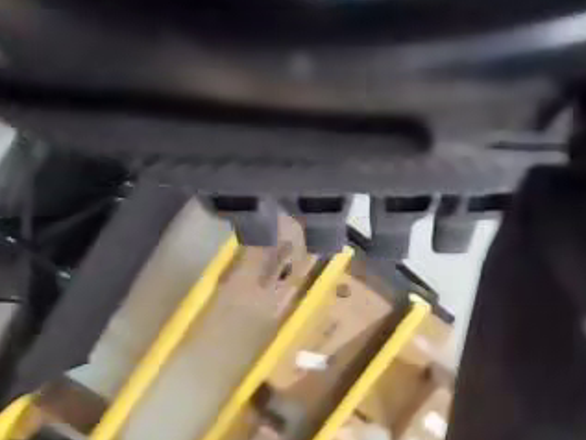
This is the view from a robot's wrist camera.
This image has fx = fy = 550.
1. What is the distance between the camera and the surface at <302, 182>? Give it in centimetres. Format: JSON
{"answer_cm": 7.0}
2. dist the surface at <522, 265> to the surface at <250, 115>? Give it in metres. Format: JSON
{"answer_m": 0.030}
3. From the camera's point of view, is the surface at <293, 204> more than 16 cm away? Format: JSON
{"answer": false}
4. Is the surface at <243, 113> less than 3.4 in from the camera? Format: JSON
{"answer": true}
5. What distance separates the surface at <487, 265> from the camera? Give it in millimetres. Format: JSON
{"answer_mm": 60}
